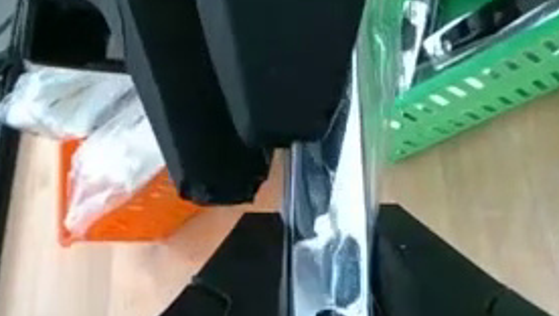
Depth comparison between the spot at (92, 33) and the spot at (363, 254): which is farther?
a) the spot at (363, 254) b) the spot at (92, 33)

b)

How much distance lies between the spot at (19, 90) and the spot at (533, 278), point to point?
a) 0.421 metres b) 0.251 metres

b)

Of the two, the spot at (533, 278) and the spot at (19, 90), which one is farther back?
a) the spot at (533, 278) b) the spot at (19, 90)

b)

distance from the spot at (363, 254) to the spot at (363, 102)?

0.023 metres.

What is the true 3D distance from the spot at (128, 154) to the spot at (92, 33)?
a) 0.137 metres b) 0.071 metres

a)

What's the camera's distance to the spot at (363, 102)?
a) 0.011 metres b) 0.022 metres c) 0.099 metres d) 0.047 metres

c)

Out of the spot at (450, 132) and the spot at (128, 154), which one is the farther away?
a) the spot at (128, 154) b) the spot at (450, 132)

a)

